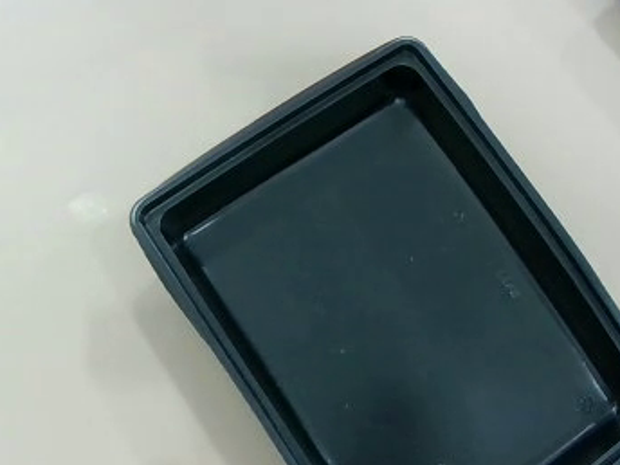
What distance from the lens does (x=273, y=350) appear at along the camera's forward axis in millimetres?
256

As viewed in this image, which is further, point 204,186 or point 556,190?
point 556,190

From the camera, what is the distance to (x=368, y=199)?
0.27 metres

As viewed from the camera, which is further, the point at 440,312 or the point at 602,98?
the point at 602,98

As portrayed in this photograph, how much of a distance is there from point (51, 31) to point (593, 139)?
26.5 centimetres

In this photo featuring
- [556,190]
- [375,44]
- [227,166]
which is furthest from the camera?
[375,44]

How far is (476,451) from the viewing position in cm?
24.3

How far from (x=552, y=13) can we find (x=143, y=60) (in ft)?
0.65

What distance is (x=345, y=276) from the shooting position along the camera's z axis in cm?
26.2

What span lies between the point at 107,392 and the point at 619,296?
0.22 m

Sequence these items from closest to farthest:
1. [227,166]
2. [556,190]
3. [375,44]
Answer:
[227,166] → [556,190] → [375,44]

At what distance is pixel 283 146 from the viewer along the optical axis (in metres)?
0.26

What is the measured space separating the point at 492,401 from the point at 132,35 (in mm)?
232

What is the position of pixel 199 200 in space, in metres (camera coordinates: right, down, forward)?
(-0.044, -0.013, 0.256)

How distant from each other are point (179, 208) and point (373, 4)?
0.14m

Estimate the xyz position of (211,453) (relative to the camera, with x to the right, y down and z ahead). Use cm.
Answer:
(-3.9, 8.8, 24.8)

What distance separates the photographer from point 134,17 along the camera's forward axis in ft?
0.98

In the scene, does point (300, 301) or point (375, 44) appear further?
point (375, 44)

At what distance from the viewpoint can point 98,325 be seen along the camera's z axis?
26.2 centimetres

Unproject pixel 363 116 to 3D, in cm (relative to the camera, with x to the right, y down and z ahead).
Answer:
(2.3, -5.0, 27.5)

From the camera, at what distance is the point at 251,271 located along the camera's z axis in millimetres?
264

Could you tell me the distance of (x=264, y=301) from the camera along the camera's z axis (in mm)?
260

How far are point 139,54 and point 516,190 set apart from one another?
180 millimetres
